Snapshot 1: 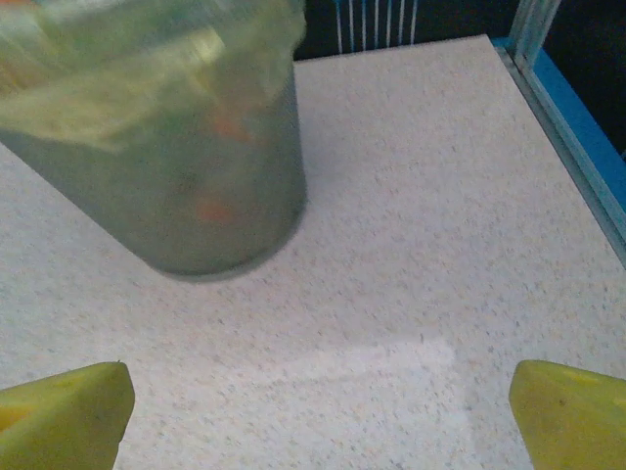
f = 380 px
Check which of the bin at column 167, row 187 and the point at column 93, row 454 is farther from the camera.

The bin at column 167, row 187.

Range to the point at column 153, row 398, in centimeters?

34.1 cm.

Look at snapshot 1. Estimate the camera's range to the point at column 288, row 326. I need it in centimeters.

36.3 cm.

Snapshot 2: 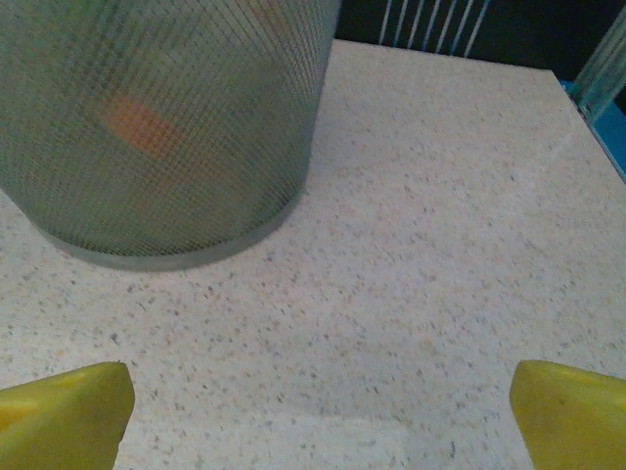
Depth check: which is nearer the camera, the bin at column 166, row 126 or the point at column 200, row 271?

The bin at column 166, row 126.

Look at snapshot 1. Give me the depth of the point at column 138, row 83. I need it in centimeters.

18.0 cm.

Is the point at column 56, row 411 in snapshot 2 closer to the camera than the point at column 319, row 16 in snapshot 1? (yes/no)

Yes.

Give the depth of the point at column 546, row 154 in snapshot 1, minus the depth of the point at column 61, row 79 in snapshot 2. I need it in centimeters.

30.9 cm.

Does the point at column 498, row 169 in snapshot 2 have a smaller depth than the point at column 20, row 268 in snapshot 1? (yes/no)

Yes.

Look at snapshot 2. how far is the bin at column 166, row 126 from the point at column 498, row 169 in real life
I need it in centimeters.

29.6 cm.

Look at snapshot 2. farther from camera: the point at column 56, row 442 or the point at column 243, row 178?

The point at column 243, row 178.

